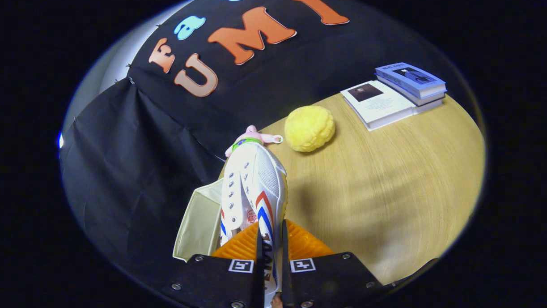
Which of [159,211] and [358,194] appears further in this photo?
[159,211]

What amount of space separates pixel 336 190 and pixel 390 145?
0.190 meters

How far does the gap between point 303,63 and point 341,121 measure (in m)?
0.384

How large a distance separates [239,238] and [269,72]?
2.482 feet

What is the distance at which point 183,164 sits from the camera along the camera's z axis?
3.071ft

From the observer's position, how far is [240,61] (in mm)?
594

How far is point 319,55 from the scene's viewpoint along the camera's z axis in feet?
1.623

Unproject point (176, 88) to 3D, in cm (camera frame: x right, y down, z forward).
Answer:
(-67.0, -53.2, 76.3)

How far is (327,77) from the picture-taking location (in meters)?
0.573

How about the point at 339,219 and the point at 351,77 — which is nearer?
the point at 339,219

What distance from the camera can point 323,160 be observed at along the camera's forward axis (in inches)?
15.40

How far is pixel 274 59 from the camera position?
1.852 ft

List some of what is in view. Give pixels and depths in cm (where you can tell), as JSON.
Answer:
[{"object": "wooden table", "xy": [385, 182], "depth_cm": 23.8}, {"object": "yellow fluffy ball", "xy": [309, 127], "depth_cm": 37.7}, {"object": "small pink toy", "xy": [253, 136], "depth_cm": 59.8}, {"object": "open cream storage box", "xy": [199, 222], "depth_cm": 34.1}, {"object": "white sneaker", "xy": [255, 182]}]

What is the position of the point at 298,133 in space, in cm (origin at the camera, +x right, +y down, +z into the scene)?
(6.8, -6.6, 39.4)

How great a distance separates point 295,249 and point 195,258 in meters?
0.069

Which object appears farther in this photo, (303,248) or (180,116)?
(180,116)

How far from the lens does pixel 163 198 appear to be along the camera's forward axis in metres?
0.730

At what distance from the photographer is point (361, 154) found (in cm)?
32.3
